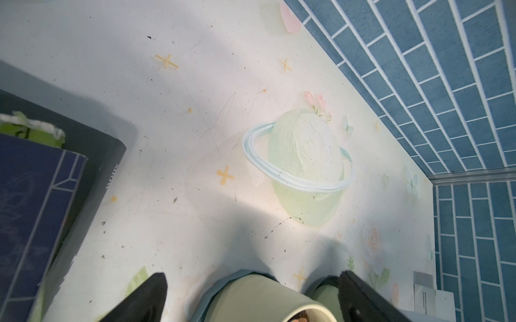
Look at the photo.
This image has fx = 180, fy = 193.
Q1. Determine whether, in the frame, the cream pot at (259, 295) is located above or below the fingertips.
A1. Below

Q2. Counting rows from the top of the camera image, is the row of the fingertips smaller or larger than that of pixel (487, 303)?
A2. Smaller

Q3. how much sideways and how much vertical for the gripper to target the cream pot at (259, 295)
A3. Right: 0.007 m, down: 0.077 m

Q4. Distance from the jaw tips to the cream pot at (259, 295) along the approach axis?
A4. Roughly 0.035 m

